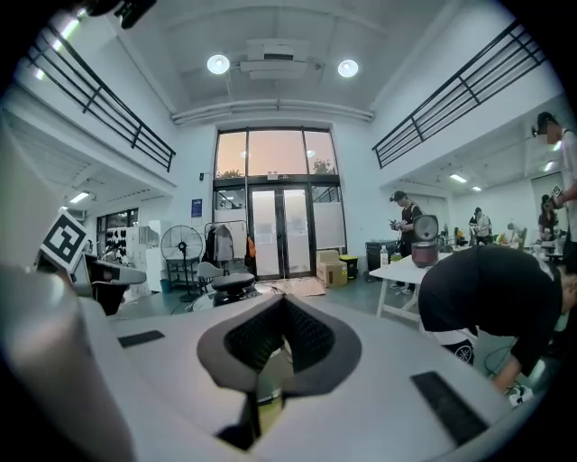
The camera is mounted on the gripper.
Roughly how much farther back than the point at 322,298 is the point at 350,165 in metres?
Close to 1.26m.

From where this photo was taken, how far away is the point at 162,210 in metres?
Close to 2.80m.

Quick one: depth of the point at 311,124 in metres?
It's 3.58m away.

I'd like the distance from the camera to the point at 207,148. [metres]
Somewhere near 3.06m.

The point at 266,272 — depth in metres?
Estimated at 3.32m.

